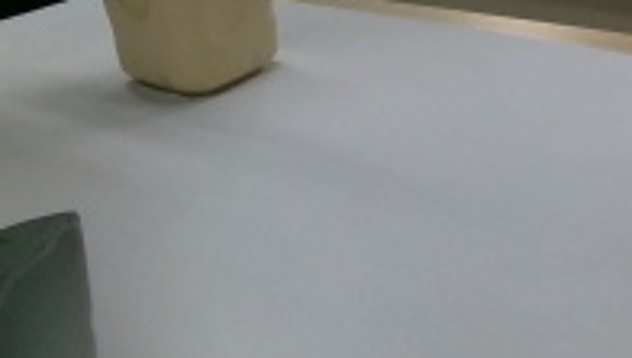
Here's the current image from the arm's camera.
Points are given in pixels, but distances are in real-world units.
The Euclidean distance from pixel (224, 256) to pixel (259, 30) measures 19.7 cm.
Ranking pixel (259, 30) and pixel (224, 256) by depth, the farther comes out as pixel (259, 30).
Along the camera's viewing axis, pixel (395, 101) is 38.8 cm out.
